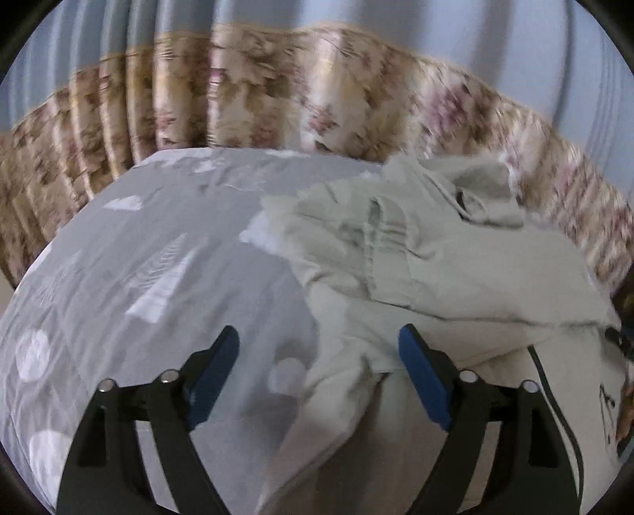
When pixel column 418, row 162 and pixel column 201, row 189 are compared by distance to the camera, the closer is pixel column 201, row 189.
When pixel column 316, row 345 and pixel column 383, row 447 are compared by distance to the camera, the closer is pixel column 383, row 447.
When pixel column 389, row 130 and pixel column 448, row 222 are compared by distance to the camera, the closer is pixel column 448, row 222.
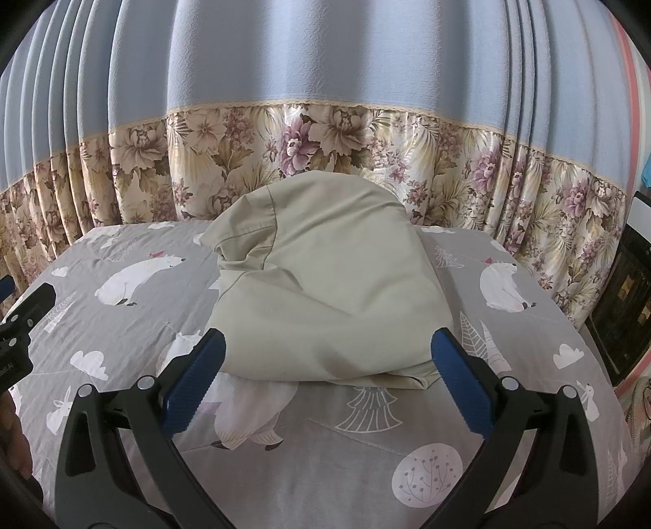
When pixel column 324, row 55 and pixel column 275, row 143 are compared by distance to the camera, the closer is pixel column 324, row 55.
When pixel column 309, row 202 and pixel column 399, row 108 are compared by distance to the camera, the closer is pixel column 309, row 202.
When pixel column 247, row 107 and pixel column 217, row 279 are compared by distance to the camera, the closer is pixel column 217, row 279.
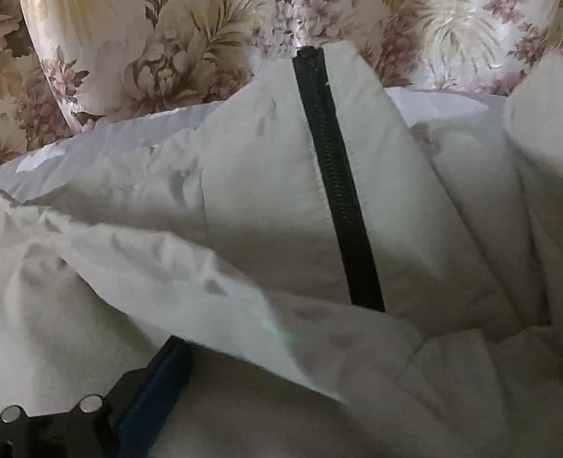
When pixel column 95, row 10 and pixel column 225, row 83 are compared by distance to the camera, the closer is pixel column 95, row 10.
When pixel column 458, row 85 and pixel column 339, row 1 are compared by distance to the camera, the closer is pixel column 339, row 1.
When pixel column 154, row 298 and pixel column 72, row 137 are compared by distance to the camera, the closer is pixel column 154, row 298.
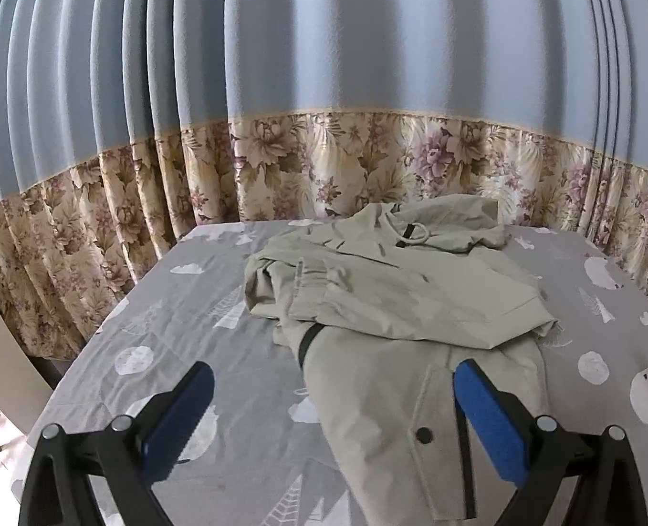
When pixel column 447, row 469 and pixel column 333, row 103 are compared by distance to the camera, the closer is pixel column 447, row 469.
When pixel column 161, row 391 and pixel column 373, row 405 are compared by distance to the camera, the closer is pixel column 373, row 405.
When pixel column 390, row 382 and pixel column 551, row 178 are compared by distance to the camera, the closer is pixel column 390, row 382.
